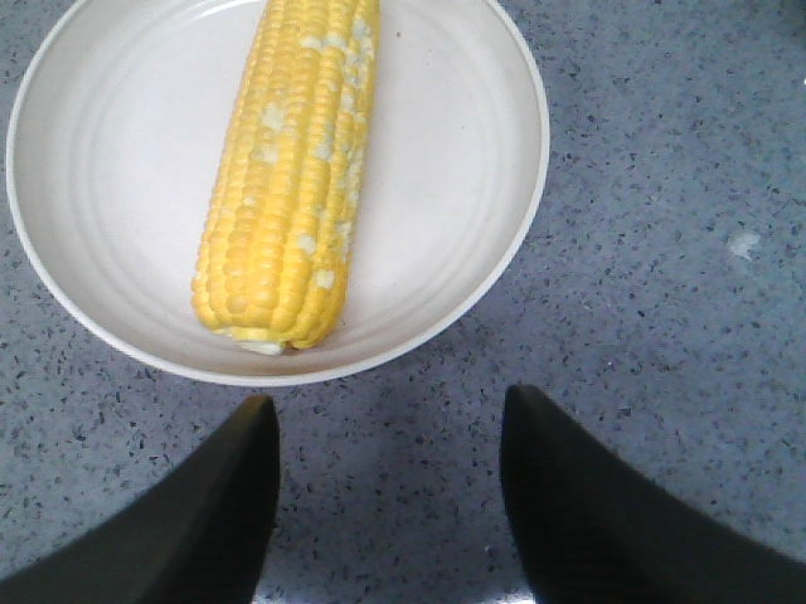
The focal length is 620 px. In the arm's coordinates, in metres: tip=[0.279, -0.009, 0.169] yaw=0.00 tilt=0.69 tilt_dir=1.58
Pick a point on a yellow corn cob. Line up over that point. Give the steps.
Yellow corn cob: at (270, 282)
Spot straight below the gripper: (383, 448)
Offset right in the image ≈ -0.033 m
Offset up in the image ≈ 0.044 m
Image right, in the arm's axes = (cos(yaw), sin(yaw)) = (cos(0.00), sin(0.00)) = (1.000, 0.000)
Image up, in the arm's axes = (-sin(yaw), cos(yaw)) = (0.000, 1.000)
Move = offset right × image right + offset up × image up = -0.033 × (1.000, 0.000) + 0.044 × (0.000, 1.000) = (-0.033, 0.044) m
New position = tip + move = (0.279, -0.009) + (-0.033, 0.044) = (0.246, 0.035) m
Length of the move = √((-0.033)² + 0.044²) = 0.055 m
Already lined up (within 0.02 m)? 0.055 ≥ 0.02, so no
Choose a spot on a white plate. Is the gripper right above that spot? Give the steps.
White plate: at (121, 113)
Spot straight below the gripper: (383, 448)
Offset right in the image ≈ -0.104 m
Offset up in the image ≈ 0.127 m
Image right, in the arm's axes = (cos(yaw), sin(yaw)) = (cos(0.00), sin(0.00)) = (1.000, 0.000)
Image up, in the arm's axes = (-sin(yaw), cos(yaw)) = (0.000, 1.000)
Move = offset right × image right + offset up × image up = -0.104 × (1.000, 0.000) + 0.127 × (0.000, 1.000) = (-0.104, 0.127) m
New position = tip + move = (0.279, -0.009) + (-0.104, 0.127) = (0.175, 0.118) m
Length of the move = √((-0.104)² + 0.127²) = 0.164 m
Lined up (within 0.02 m)? 0.164 ≥ 0.02, so no
